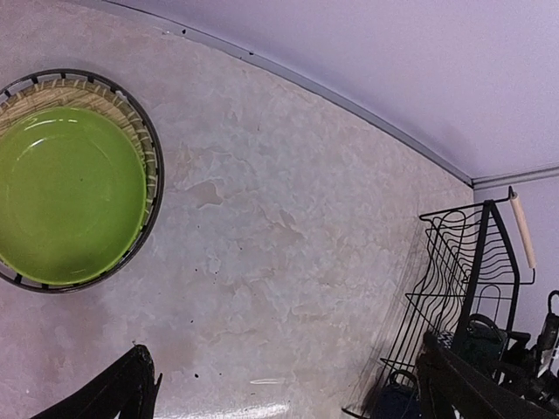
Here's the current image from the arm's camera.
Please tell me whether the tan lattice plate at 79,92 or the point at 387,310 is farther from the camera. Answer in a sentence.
I think the point at 387,310.
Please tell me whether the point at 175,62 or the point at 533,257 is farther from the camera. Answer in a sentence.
I think the point at 533,257.
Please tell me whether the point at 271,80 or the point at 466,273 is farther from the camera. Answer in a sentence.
I think the point at 466,273.
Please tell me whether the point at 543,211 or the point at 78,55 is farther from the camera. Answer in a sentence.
I think the point at 543,211.
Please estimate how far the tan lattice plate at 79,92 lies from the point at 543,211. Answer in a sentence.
It's about 102.7 centimeters.
